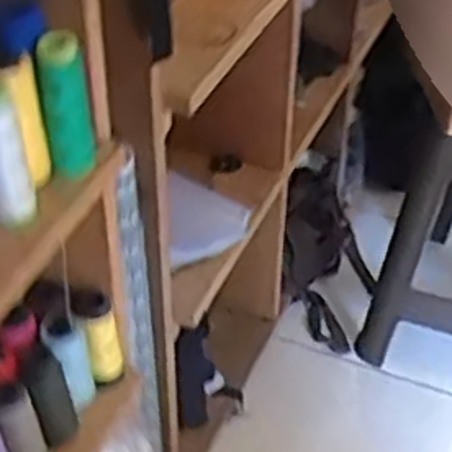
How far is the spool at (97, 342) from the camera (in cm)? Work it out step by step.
Edge pixels: (84, 287), (116, 382)
Physical size: about 10.7 cm
Apparent size = sqrt((116 - 84)^2 + (382 - 287)^2) = 100 px
Focal length: about 920 px
Depth = focal length * physical size / apparent size = 920 * 10.7 / 100 = 98.4 cm
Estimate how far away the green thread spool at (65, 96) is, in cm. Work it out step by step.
Edge pixels: (54, 30), (77, 180)
Physical size: about 12.7 cm
Apparent size = sqrt((77 - 54)^2 + (180 - 30)^2) = 152 px
Depth = focal length * physical size / apparent size = 920 * 12.7 / 152 = 76.9 cm
